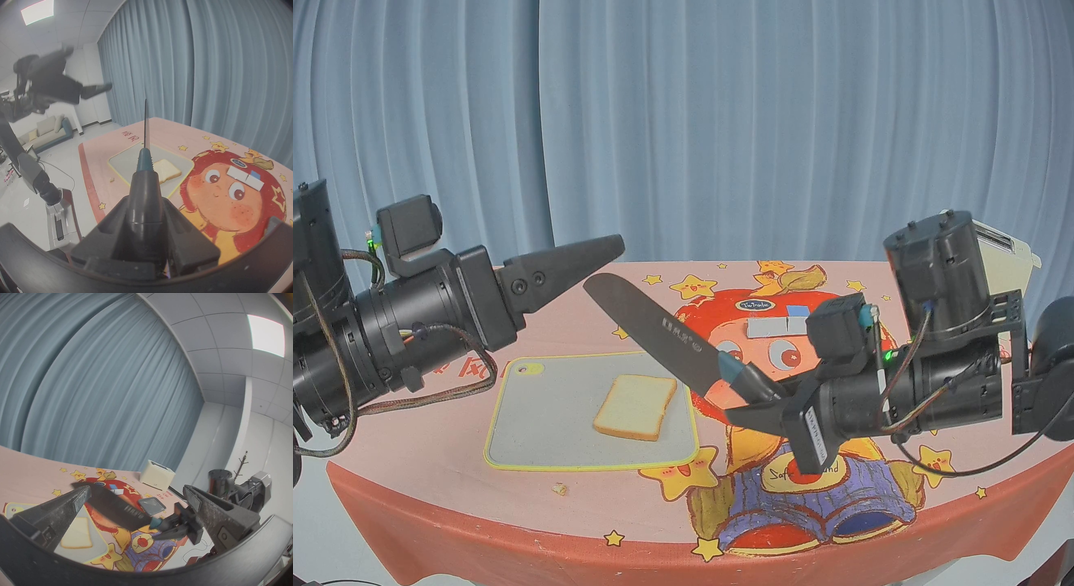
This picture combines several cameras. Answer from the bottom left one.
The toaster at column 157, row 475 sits 27.9 in from the camera.
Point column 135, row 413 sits 47.9 in from the camera.
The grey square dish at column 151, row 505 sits 18.9 in from the camera.
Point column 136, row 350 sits 35.5 in from the camera.
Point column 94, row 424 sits 36.1 in from the camera.
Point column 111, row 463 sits 49.3 in from the camera.
